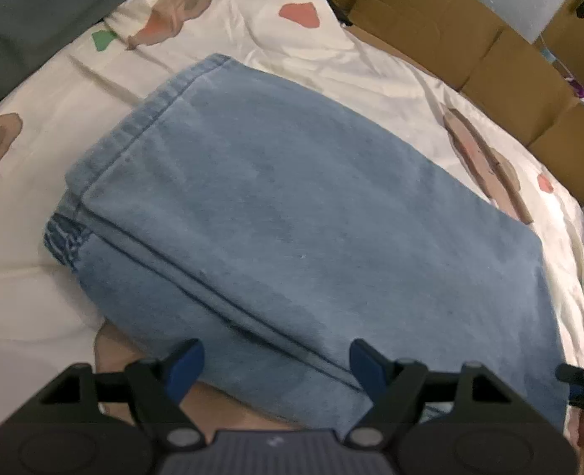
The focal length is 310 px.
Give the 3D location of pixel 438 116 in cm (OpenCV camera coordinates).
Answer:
(22.1, -18.7, 40.6)

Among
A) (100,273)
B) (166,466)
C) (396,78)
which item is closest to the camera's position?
(166,466)

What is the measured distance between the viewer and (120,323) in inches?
5.85

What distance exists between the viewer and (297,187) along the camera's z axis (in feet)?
0.726

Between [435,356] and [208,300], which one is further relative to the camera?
[435,356]

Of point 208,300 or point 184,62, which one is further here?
point 184,62

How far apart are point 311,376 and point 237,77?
0.778ft

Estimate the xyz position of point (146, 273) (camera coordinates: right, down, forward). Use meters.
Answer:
(-0.076, 0.018, 0.150)

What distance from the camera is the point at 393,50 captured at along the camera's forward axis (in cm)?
53.9

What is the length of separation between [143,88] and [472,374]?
33.4 centimetres

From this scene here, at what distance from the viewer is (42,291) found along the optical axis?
6.34 inches

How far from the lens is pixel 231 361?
16.1cm

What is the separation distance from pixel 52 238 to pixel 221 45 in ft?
0.971

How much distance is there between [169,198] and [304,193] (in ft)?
0.313

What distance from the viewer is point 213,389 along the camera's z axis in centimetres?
16.8

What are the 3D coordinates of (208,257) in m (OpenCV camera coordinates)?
(-0.045, 0.010, 0.164)

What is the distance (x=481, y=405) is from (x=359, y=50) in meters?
0.508

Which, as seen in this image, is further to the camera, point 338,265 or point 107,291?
point 338,265

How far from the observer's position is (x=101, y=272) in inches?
5.69

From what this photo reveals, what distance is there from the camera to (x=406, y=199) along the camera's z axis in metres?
0.270

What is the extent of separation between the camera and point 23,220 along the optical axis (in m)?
0.177

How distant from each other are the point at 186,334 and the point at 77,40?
41.1cm

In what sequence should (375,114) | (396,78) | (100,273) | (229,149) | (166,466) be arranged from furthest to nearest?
(396,78)
(375,114)
(229,149)
(100,273)
(166,466)
